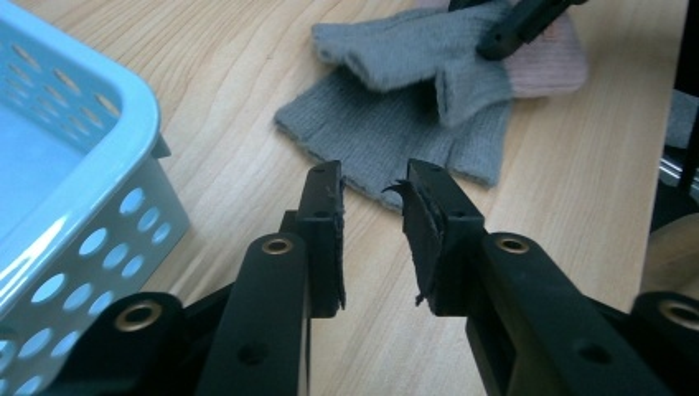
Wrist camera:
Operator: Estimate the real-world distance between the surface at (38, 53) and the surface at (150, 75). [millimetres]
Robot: Approximately 101 mm.
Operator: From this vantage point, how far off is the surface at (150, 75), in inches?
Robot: Around 7.5 in.
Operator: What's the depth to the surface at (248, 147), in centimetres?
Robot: 18.1 cm, roughly.
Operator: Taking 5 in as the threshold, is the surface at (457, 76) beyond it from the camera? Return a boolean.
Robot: true
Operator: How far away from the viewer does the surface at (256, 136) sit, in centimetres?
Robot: The camera is 18.4 cm from the surface at (256, 136).
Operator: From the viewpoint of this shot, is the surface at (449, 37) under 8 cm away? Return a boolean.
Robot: false
